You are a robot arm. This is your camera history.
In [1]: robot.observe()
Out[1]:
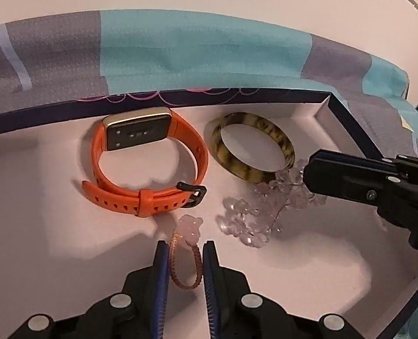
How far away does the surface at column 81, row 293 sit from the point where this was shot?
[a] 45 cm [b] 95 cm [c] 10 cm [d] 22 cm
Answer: c
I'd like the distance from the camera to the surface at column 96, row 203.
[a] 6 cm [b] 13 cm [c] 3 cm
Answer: b
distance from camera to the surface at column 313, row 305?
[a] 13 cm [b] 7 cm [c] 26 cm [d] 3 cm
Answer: a
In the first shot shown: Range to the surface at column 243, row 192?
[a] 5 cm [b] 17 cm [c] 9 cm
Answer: b
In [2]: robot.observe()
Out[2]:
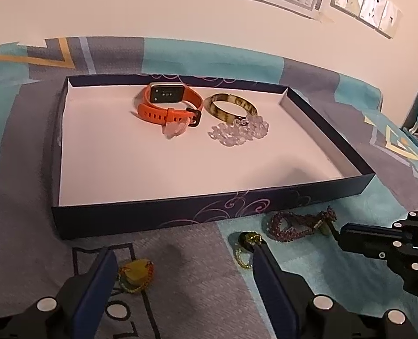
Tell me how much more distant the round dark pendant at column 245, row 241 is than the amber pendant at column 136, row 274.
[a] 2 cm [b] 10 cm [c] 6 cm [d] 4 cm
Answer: d
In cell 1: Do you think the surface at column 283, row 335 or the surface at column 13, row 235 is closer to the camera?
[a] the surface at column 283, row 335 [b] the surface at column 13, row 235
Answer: a
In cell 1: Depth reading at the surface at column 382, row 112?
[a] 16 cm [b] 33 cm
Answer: b
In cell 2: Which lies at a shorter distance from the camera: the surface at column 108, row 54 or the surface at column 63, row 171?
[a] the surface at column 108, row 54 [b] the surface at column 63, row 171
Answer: b
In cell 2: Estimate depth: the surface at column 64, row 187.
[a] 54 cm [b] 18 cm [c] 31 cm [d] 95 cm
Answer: b
